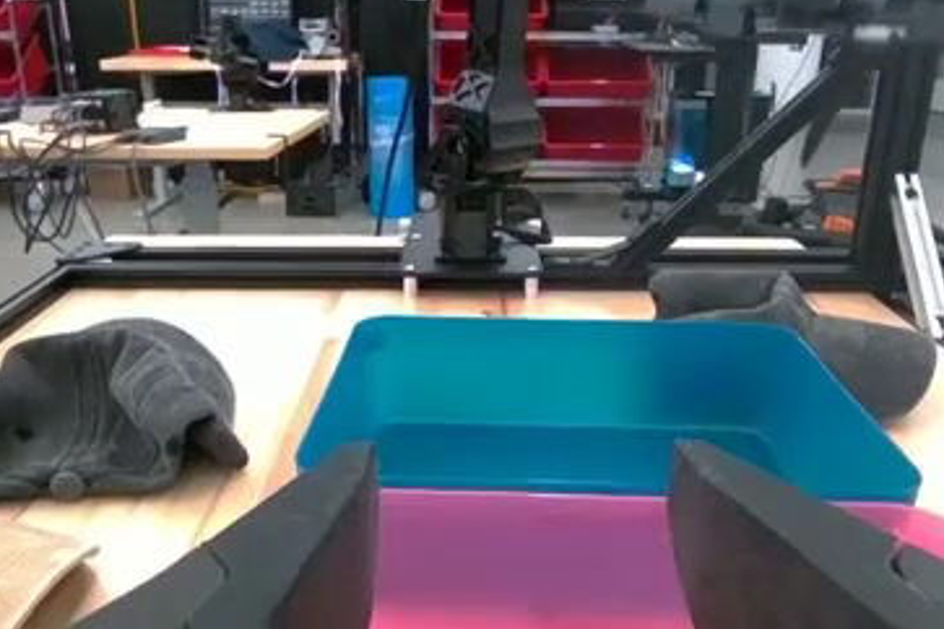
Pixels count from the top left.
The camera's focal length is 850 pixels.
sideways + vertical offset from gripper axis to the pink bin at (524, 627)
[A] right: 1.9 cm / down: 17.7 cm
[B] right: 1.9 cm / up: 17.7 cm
[A] right: 1.9 cm / down: 17.7 cm
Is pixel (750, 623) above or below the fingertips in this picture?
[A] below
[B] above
[A] below
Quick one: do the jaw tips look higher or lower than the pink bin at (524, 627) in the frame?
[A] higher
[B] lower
[A] higher
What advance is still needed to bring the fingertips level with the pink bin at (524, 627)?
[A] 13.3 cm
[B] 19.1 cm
[B] 19.1 cm
